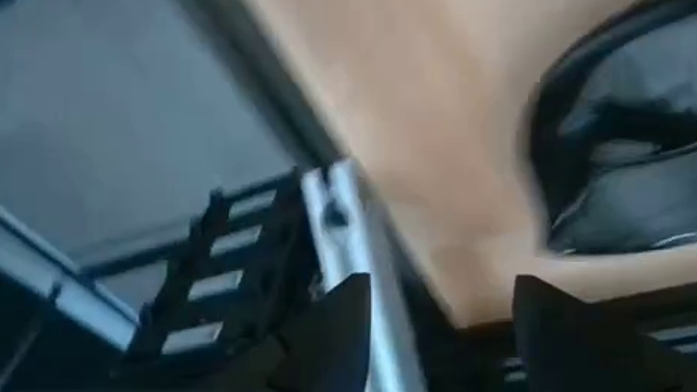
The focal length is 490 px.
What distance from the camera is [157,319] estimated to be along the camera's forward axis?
35.0 cm

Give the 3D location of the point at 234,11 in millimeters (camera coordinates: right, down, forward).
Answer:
(-32, -53, 145)

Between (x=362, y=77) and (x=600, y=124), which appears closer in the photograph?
(x=600, y=124)

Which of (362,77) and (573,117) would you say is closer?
(573,117)

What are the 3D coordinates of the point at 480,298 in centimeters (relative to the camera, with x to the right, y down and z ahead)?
(5.9, 4.5, 21.0)

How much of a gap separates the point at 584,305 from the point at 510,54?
83mm

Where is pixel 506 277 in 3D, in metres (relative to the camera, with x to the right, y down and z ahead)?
(0.066, 0.034, 0.199)

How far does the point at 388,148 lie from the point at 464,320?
0.101 m

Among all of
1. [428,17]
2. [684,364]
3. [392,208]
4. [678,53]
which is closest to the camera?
[684,364]

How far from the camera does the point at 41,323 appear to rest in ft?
5.250

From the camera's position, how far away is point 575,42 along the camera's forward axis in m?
0.133

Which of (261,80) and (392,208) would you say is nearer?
(261,80)

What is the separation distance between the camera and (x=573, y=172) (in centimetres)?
13.7

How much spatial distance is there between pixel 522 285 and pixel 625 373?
0.125 ft

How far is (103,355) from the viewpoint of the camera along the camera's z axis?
5.763 ft

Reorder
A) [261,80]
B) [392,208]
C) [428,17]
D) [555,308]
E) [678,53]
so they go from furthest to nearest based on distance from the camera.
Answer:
[392,208], [261,80], [428,17], [678,53], [555,308]

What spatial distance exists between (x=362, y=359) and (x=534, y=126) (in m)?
0.080

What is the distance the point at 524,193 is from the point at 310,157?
0.254 ft

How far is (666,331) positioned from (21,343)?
1787 mm

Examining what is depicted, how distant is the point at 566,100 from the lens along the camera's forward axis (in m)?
0.126

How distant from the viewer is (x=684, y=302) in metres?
0.182

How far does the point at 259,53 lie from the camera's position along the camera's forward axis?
152mm

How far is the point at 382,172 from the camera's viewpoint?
175mm
